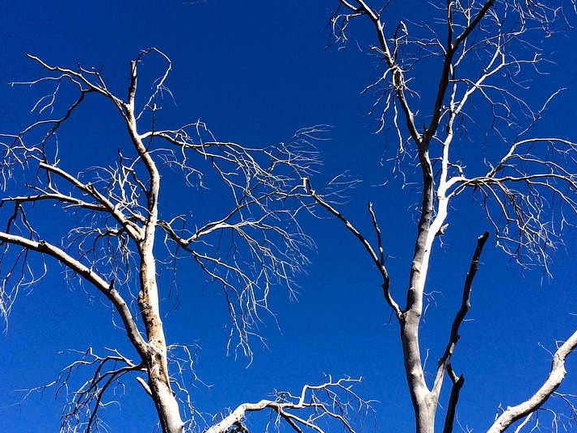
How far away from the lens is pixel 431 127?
443 cm

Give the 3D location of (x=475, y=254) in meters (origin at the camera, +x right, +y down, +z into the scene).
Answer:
(0.87, 0.18, 3.31)

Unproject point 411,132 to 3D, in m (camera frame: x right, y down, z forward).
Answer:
(0.79, -0.53, 4.54)

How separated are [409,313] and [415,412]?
0.57 m

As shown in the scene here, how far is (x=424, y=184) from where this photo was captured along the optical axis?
4430 mm

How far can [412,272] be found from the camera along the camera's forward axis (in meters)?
4.28

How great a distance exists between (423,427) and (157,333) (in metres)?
1.69

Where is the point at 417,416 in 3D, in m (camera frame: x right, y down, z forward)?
(0.72, 1.11, 3.95)

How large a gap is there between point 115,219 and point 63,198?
0.36 meters

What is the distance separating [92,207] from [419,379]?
94.8 inches

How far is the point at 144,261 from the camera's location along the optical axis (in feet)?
15.0

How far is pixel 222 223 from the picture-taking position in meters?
5.28

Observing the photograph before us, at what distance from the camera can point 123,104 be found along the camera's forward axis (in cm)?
492

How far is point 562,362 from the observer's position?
3.91 m

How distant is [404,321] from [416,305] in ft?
0.38

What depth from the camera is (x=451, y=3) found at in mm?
4339

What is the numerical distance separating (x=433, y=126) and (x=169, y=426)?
2.39 m

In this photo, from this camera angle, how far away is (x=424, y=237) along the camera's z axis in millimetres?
4363
